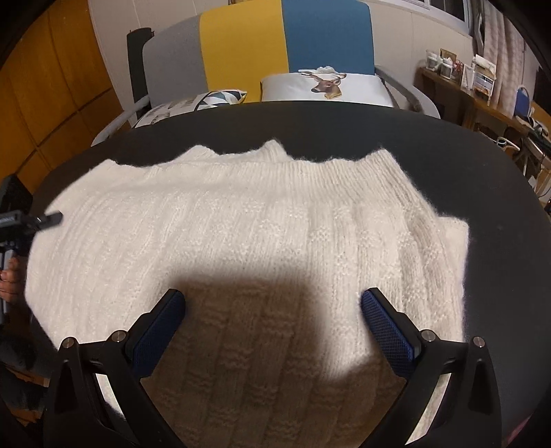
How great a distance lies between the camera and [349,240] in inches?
4.99

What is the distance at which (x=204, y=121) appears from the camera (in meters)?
0.354

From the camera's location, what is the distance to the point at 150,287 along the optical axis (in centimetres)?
11.8

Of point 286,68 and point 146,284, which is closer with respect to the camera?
point 146,284

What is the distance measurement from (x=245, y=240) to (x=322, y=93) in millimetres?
666

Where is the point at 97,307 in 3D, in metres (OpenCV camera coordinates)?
(-0.123, 0.055, 0.106)

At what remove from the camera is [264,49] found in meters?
0.648

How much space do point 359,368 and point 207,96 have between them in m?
0.918

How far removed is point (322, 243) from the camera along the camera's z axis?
0.128 m

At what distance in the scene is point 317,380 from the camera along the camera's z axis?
87 mm

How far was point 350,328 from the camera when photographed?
9.9 cm

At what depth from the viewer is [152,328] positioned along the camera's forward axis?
7.3 cm

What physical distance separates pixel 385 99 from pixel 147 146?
723mm

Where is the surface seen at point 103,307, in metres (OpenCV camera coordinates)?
(-0.116, 0.054, 0.106)

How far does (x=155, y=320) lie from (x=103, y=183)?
24.6 centimetres

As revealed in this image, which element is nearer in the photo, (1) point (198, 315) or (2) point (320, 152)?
(1) point (198, 315)

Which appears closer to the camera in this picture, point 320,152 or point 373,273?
point 373,273
